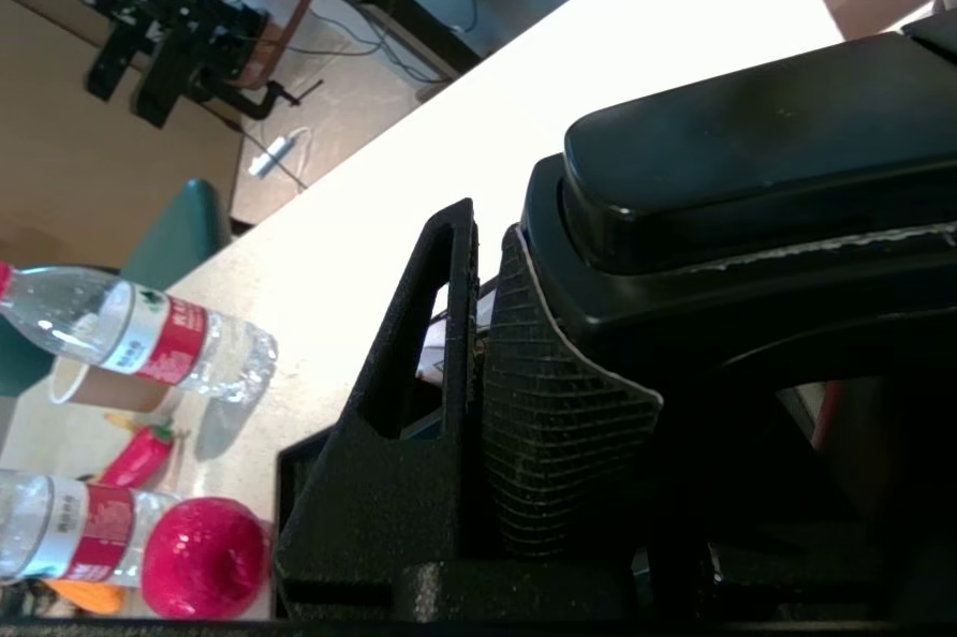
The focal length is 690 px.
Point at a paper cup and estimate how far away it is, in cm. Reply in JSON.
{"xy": [83, 383], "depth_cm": 58.9}
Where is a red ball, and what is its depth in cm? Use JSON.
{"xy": [207, 542], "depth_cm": 42.7}
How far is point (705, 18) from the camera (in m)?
0.380
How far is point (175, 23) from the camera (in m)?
0.970
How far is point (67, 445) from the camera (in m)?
0.779
